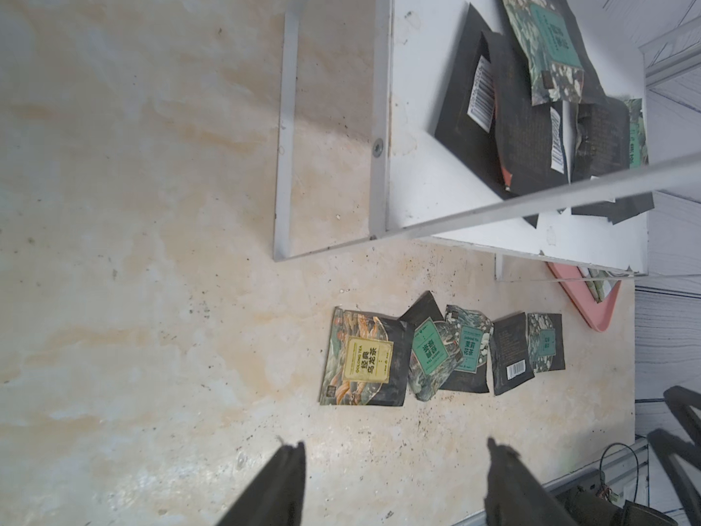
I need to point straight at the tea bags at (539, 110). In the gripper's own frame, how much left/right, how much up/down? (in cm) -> 8.9 right; 7.9 up
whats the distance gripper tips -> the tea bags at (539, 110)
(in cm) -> 18.7
